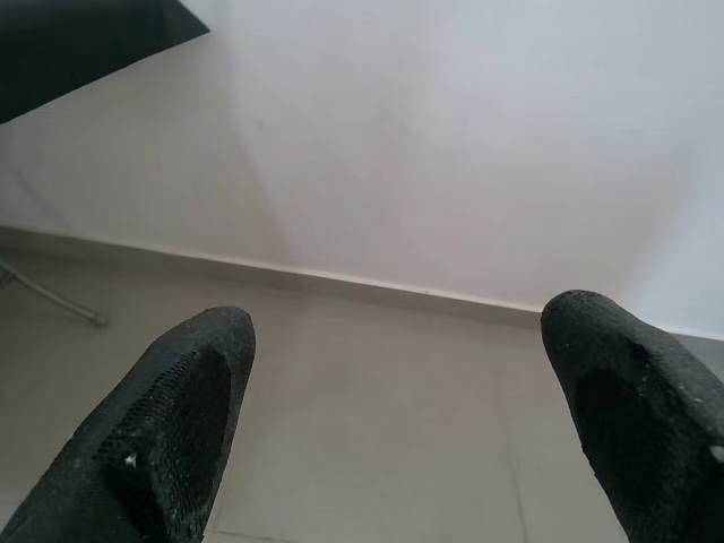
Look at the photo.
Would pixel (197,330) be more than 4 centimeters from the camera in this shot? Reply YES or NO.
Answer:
YES
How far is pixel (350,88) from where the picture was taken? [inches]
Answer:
Maybe 33.8 inches.
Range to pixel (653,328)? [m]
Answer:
Close to 0.076 meters.
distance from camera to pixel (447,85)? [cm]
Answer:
Estimated at 84.3 centimeters.
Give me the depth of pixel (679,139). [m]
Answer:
The depth is 0.857 meters.
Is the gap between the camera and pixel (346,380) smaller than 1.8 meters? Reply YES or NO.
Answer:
YES
